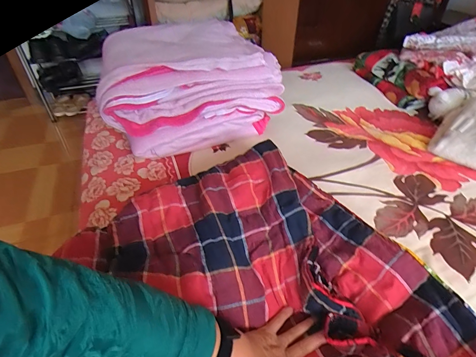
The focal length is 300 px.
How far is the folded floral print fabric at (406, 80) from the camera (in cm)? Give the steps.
Edges: (358, 55), (428, 97)
Real span ≈ 30.7 cm
Apparent span = √((428 − 358)² + (97 − 55)²) = 82 px
Depth = focal length × real span ÷ apparent span = 300 × 30.7 ÷ 82 = 112.3 cm
